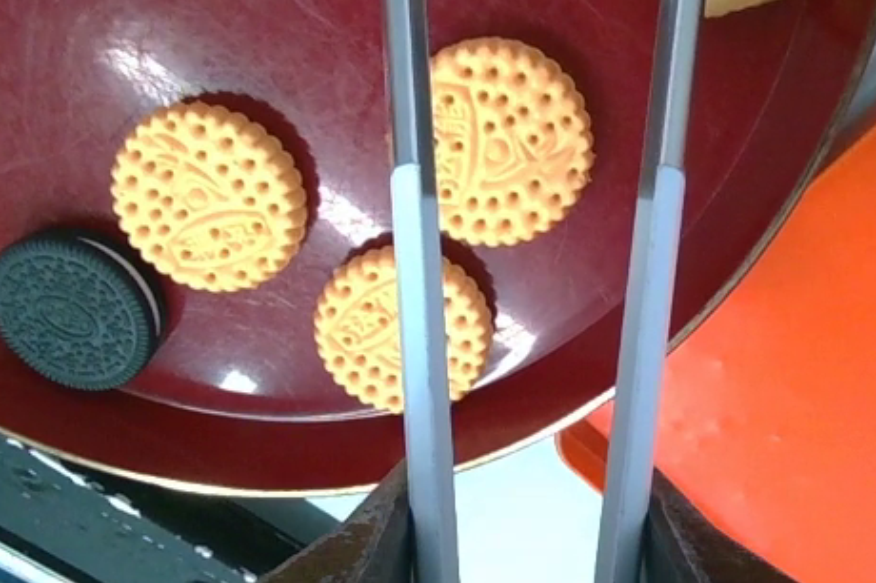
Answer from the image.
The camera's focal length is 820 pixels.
Pulling a string tight with the round tan cookie seen at x=208, y=191 as the anchor and the fish cookie seen at x=355, y=322 as the far end, which way does it stretch in the image, right or left?
[A] left
[B] right
Answer:
[B]
If you number the objects in this photo along a horizontal line so that the round tan cookie seen at x=208, y=191 gets a smaller number than the fish cookie seen at x=355, y=322, do you start counting from the left or right?
[A] right
[B] left
Answer:
[B]
Using screen coordinates where y increases downward, is the dy needed to move a cursor from the fish cookie seen at x=355, y=322 to the round tan cookie seen at x=208, y=191 negative or positive?
[A] negative
[B] positive
Answer:
[A]
